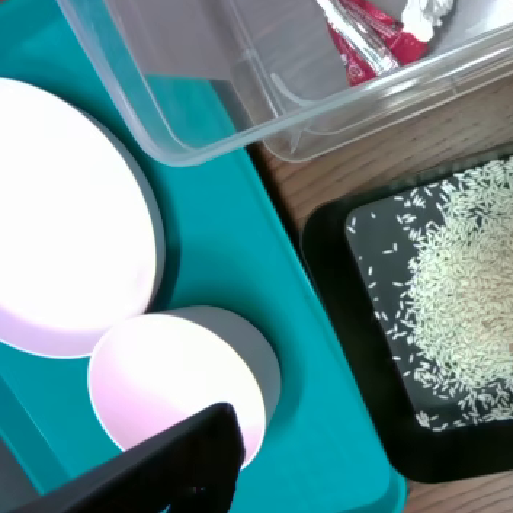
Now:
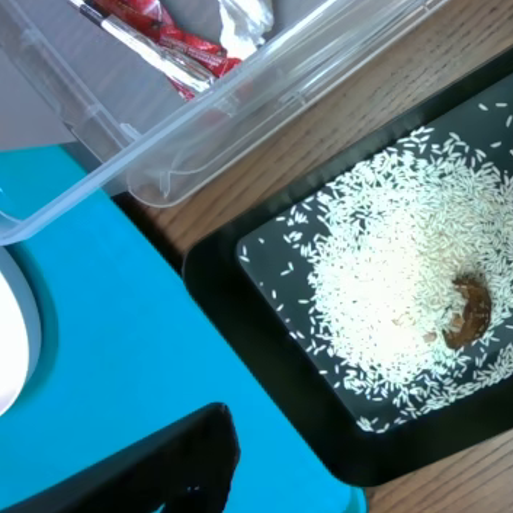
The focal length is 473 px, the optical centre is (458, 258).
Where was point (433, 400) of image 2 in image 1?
[499, 410]
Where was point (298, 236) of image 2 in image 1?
[411, 219]
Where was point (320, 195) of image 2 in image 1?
[445, 184]
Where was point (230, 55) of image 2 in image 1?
[404, 30]
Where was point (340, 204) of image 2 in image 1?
[463, 196]
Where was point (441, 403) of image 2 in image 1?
[506, 415]
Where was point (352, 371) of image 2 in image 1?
[426, 363]
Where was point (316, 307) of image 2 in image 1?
[408, 292]
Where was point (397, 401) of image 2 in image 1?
[462, 404]
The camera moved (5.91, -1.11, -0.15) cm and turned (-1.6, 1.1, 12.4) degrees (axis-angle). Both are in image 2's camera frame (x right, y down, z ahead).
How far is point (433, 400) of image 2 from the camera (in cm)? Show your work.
Match in image 1: (499, 410)
Lens distortion: small
Without the rotation = (499, 410) rotated by (1.6, -1.1, -12.4) degrees = (520, 384)
Shift in x = 520 - 433 = 87 px
Pixels from centre = 520 - 458 = 62 px
Depth = (focal length * move right - pixels from centre * move ahead) / shift = (473 * 5.91 - 62 * (-0.15)) / 87 = (2795.43 - (-9.3)) / 87 = 2804.73 / 87 = 32.2 cm
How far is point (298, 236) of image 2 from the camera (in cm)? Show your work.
Match in image 1: (411, 219)
Lens distortion: small
Without the rotation = (411, 219) rotated by (1.6, -1.1, -12.4) degrees = (393, 218)
Shift in x = 393 - 298 = 95 px
Pixels from centre = 393 - 458 = -65 px
Depth = (focal length * move right - pixels from centre * move ahead) / shift = (473 * 5.91 - (-65) * (-0.15)) / 95 = (2795.43 - 9.75) / 95 = 2785.68 / 95 = 29.3 cm
